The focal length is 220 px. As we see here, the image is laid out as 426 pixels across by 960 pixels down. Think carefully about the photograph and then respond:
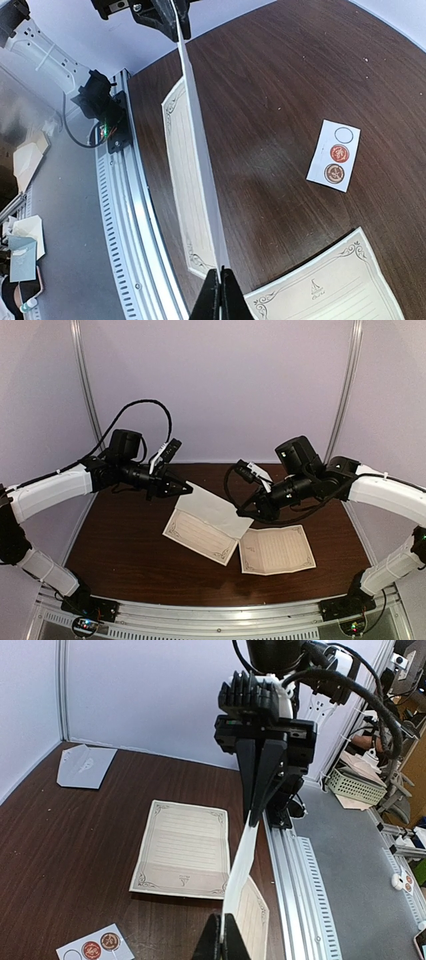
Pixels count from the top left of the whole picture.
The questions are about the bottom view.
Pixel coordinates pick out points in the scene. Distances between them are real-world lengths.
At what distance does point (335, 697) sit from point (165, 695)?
491 mm

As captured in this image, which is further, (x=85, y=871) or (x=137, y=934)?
(x=85, y=871)

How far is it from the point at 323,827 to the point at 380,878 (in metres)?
0.243

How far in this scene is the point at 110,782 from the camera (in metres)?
0.559

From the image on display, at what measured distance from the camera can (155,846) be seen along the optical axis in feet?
1.459

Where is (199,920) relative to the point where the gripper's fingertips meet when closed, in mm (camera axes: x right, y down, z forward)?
(-35, 142, 261)

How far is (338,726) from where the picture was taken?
0.691 m

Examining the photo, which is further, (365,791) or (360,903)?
(365,791)

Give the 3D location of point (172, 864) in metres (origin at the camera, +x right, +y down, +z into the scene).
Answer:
(-0.091, 0.113, 0.425)

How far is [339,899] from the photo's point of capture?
444mm

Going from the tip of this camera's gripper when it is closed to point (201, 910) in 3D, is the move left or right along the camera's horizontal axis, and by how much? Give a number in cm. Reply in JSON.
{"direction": "left", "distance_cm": 3.2}

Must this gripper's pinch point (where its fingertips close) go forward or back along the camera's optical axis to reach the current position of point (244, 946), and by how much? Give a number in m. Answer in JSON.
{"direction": "back", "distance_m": 0.027}

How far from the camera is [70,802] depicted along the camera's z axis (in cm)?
46.9

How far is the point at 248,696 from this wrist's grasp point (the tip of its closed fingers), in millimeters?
125

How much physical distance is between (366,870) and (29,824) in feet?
2.891

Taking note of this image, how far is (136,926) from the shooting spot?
0.316 metres

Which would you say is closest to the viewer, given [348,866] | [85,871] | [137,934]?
[137,934]

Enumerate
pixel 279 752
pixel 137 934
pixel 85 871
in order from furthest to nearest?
pixel 85 871
pixel 137 934
pixel 279 752

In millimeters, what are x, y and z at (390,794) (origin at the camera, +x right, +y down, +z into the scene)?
(1563, -116, 1637)

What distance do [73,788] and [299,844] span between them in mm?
611

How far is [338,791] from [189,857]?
0.637m

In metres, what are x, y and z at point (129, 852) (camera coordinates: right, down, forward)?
(-0.180, 0.091, 0.420)

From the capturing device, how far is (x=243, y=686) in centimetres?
12.4

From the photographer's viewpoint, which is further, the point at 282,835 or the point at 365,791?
the point at 365,791

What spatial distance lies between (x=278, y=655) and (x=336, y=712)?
2.068 ft

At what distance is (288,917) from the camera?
0.389 meters

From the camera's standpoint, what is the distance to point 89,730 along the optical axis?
0.693 metres
